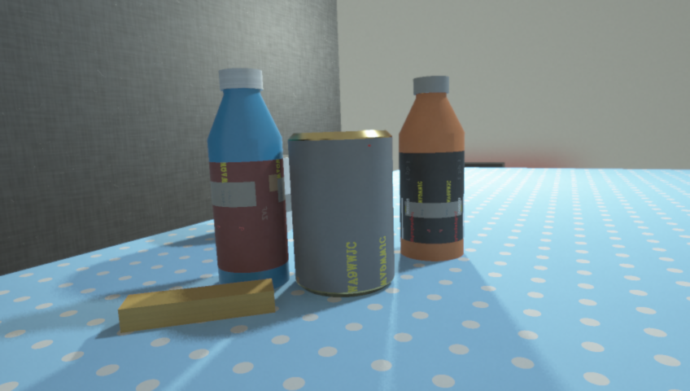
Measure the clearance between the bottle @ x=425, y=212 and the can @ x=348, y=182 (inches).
Around 1.4 inches

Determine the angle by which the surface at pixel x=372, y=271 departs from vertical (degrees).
Around 0 deg

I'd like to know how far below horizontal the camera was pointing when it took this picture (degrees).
Around 9 deg

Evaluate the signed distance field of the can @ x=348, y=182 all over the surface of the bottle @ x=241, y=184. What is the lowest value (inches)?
Around 0.2 inches

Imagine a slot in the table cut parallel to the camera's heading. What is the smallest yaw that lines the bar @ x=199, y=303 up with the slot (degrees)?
Around 77 deg

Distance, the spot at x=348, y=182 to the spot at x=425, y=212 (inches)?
Around 4.1 inches

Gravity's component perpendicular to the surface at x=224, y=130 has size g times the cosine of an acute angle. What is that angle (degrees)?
Around 66 deg

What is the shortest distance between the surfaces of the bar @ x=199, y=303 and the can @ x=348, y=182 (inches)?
Around 0.8 inches

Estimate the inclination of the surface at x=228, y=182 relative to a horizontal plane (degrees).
Around 90 deg

